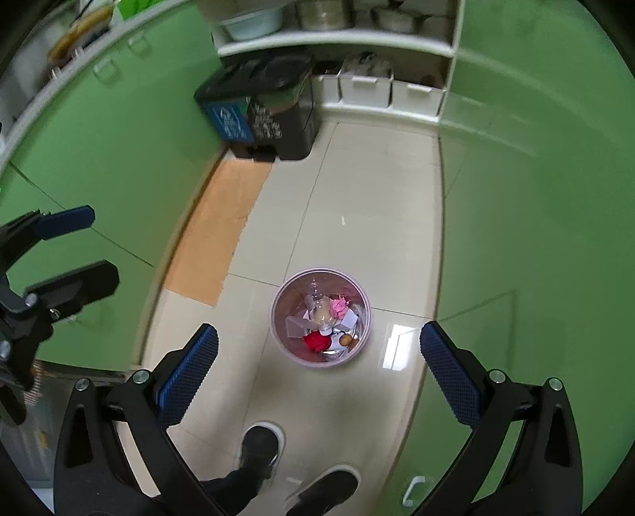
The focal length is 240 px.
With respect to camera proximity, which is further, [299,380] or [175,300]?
[175,300]

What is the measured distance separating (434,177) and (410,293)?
460mm

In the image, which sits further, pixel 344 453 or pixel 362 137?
pixel 362 137

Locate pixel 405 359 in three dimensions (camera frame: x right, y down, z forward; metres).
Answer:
(0.242, 0.283, 0.603)

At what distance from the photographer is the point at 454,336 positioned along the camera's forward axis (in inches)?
16.98

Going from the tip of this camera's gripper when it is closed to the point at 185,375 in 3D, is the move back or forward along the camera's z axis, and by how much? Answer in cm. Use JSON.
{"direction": "back", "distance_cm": 5.4}

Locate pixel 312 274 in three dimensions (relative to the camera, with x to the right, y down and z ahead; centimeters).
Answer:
(-1.0, 3.8, 53.6)

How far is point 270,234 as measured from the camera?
808 mm

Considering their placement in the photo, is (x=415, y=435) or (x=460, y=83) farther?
(x=460, y=83)

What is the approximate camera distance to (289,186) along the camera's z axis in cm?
87.5

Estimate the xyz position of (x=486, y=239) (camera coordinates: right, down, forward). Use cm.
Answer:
(30.5, -3.1, 36.5)

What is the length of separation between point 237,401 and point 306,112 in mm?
995

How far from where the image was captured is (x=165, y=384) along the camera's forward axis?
0.208 ft

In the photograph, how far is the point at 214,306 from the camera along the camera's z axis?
0.74 meters

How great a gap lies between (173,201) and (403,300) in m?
0.85

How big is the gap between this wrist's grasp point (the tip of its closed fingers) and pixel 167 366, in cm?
8.1

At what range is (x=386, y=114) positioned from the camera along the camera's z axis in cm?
87.3

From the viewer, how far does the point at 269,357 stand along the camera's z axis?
2.154 ft

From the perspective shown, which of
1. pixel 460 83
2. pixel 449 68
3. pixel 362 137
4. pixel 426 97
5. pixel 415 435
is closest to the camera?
pixel 415 435

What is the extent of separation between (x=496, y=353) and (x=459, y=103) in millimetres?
691

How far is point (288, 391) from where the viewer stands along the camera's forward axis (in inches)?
24.10

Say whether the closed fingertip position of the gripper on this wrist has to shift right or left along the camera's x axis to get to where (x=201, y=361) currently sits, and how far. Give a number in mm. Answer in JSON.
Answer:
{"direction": "left", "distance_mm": 51}

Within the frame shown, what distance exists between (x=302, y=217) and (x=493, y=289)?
0.63 m

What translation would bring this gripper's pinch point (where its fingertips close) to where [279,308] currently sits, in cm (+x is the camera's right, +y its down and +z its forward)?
(-8.6, 7.8, 40.7)

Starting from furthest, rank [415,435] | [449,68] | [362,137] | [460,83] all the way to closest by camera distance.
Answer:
1. [362,137]
2. [449,68]
3. [460,83]
4. [415,435]

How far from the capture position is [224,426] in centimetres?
58.5

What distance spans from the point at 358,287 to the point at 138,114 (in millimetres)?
786
